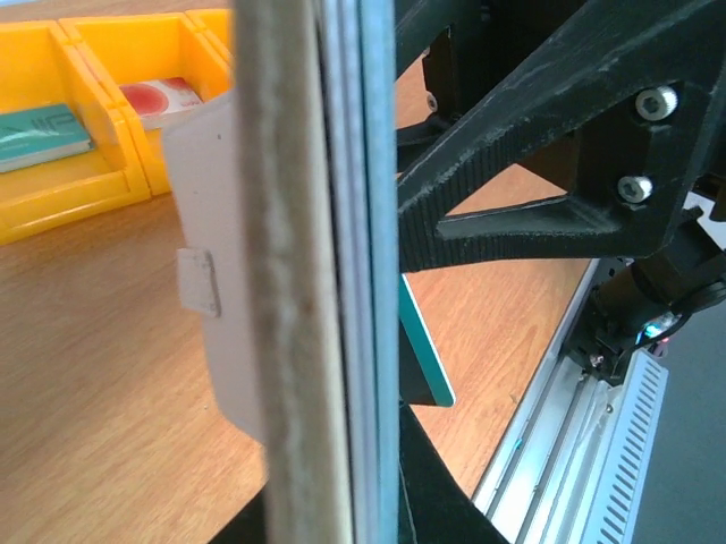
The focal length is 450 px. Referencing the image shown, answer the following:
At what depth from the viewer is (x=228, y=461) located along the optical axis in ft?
1.03

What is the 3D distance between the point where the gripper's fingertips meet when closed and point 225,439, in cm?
26.2

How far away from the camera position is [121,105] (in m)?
0.36

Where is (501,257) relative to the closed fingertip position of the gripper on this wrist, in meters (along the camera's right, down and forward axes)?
(0.033, -0.036, 0.011)

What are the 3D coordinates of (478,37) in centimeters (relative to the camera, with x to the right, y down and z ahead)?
(3.6, -7.1, 13.5)

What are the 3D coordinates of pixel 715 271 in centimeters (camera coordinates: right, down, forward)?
(30.9, 0.2, 38.2)

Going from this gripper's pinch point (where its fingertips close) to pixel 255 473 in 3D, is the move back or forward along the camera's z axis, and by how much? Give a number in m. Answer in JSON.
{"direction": "forward", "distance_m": 0.220}

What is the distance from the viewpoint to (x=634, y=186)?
101mm

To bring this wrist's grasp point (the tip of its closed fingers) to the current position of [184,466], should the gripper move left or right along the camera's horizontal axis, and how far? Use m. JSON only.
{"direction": "left", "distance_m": 0.121}

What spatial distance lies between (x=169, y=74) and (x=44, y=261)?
0.826 feet

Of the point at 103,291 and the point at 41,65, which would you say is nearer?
the point at 103,291

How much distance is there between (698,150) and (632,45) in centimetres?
3.2

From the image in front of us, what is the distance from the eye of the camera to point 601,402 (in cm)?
44.2

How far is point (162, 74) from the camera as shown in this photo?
1.577 ft

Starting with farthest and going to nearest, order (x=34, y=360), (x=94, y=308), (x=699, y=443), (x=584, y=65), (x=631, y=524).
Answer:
(x=699, y=443) > (x=631, y=524) > (x=94, y=308) > (x=34, y=360) > (x=584, y=65)

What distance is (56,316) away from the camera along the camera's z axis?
0.33 metres

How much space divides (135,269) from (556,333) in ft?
1.39

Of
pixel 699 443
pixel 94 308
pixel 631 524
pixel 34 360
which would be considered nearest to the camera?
pixel 34 360

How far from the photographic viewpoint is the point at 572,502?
0.37 m

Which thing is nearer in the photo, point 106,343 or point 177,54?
point 106,343

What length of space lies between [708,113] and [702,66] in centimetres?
1.1

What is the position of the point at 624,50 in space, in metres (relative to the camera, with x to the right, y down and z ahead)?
(0.047, -0.038, 0.077)

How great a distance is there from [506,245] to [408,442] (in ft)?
0.17

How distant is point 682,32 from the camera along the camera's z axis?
0.08m

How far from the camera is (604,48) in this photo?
79 millimetres

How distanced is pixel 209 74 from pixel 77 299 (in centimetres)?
25.8

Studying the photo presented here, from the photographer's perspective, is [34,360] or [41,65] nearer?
[34,360]
